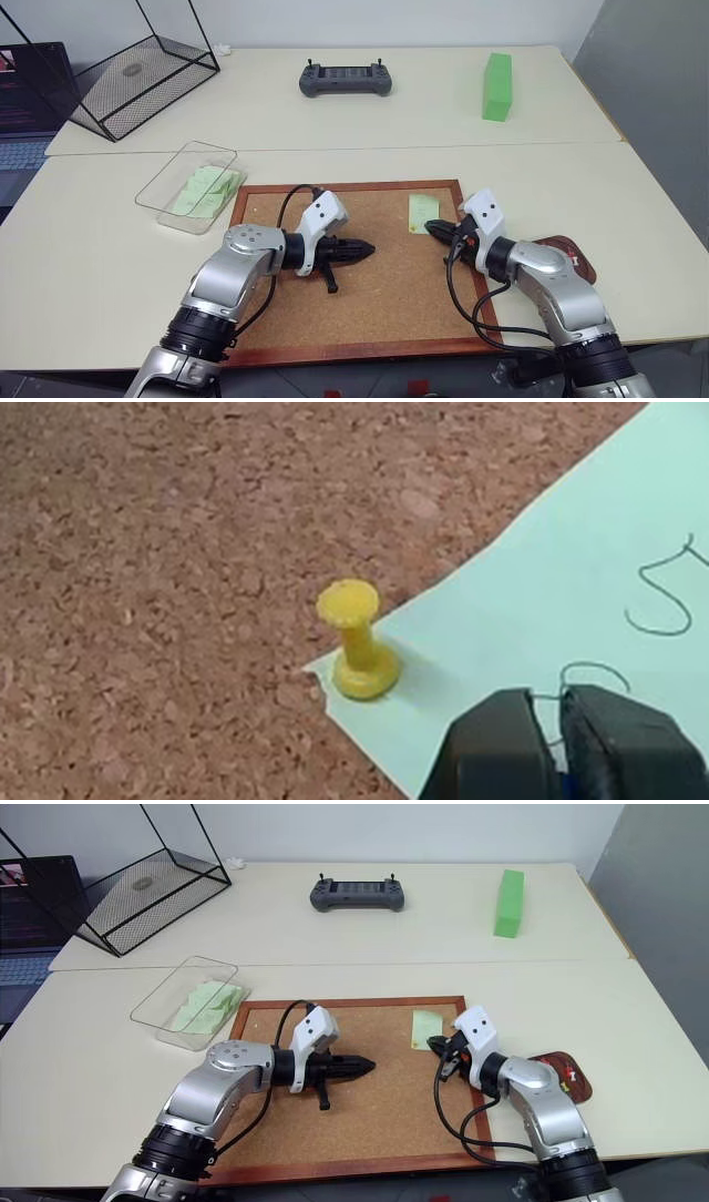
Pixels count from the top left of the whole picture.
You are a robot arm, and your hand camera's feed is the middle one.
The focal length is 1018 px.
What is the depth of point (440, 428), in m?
0.15
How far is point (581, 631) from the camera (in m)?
0.12
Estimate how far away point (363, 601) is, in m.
0.11
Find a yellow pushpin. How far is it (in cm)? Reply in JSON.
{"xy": [360, 642], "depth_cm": 11.2}
